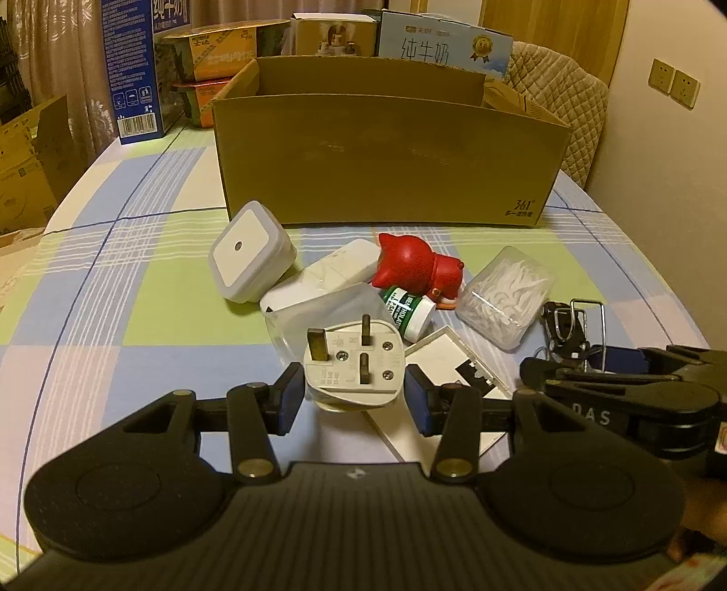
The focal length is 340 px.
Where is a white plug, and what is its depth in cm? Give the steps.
Pixel: (353, 363)
Endpoints: (303, 362), (405, 360)
Size in pixels = √((405 - 303)² + (362 - 360)²) = 102 px
Actual size ≈ 4.8 cm
Distance from the camera = focal length × actual size / size in pixels = 340 × 4.8 / 102 = 16.0 cm
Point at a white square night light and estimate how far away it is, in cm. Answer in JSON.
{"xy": [247, 254], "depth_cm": 22.7}
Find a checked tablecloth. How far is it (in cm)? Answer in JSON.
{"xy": [136, 296], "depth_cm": 24.1}
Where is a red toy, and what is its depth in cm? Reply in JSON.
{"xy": [416, 268], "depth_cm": 24.1}
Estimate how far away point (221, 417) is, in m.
0.094
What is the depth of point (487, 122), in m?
0.248
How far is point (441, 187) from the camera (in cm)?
29.8
